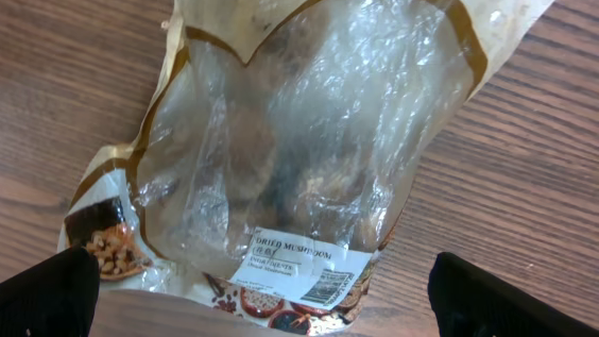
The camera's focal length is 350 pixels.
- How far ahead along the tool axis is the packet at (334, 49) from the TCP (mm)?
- Around 43 millimeters
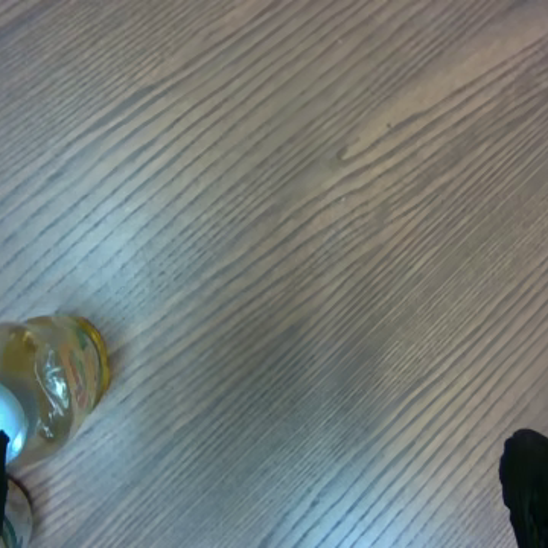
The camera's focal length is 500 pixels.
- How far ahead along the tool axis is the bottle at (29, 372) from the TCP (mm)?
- Around 83 millimeters
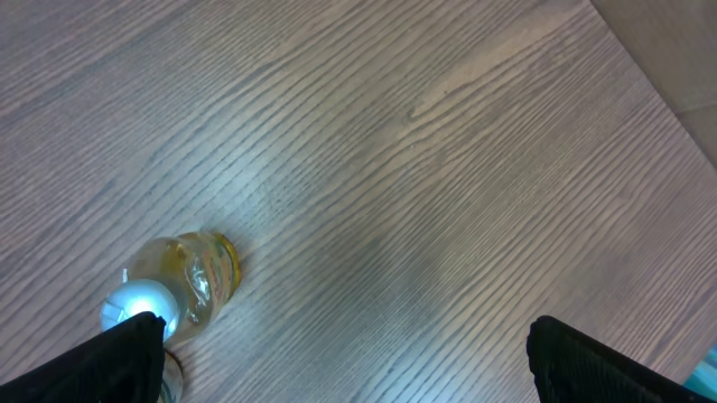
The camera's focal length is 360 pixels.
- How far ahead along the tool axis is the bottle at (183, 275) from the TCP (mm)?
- Around 83 millimeters
